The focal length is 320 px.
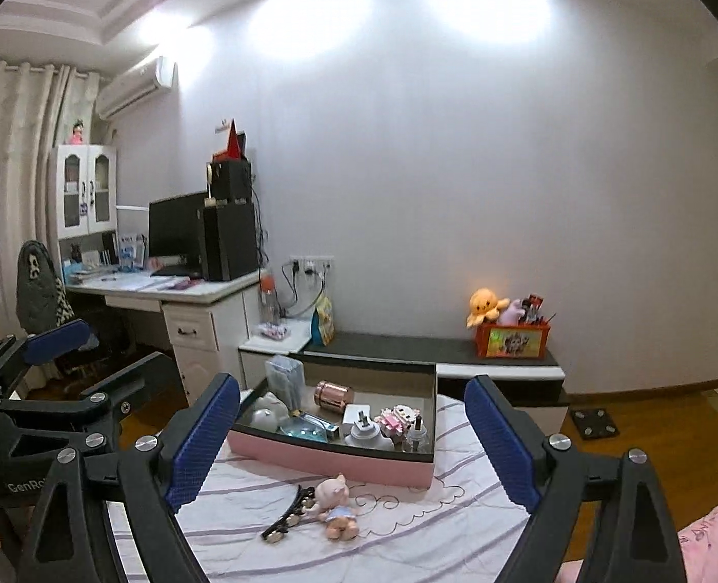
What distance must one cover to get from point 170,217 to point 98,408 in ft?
5.981

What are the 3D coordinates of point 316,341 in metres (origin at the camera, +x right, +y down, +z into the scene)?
(-0.197, 0.234, 1.458)

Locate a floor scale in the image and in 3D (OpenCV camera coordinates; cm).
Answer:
(593, 422), at (123.2, 68.1, 120.9)

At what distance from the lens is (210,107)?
1509mm

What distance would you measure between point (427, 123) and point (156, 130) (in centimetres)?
175.7

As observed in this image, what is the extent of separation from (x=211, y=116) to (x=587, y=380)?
265.5 cm

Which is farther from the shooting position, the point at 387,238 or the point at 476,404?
the point at 387,238

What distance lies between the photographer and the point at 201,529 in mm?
237

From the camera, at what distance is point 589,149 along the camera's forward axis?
112.8 cm

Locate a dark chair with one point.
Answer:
[41,292]

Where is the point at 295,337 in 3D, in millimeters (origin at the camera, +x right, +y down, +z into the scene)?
(-293, 215, 1438)

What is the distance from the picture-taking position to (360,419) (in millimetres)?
388

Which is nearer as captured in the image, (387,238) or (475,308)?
(475,308)

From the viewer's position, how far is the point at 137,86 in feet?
4.608

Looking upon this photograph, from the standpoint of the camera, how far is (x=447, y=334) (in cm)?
150.9

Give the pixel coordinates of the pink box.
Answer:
(331, 458)

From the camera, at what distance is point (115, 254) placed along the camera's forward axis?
1.887 meters

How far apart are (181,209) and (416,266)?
129.4cm

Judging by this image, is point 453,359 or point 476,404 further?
point 453,359

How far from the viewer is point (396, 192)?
4.618 ft
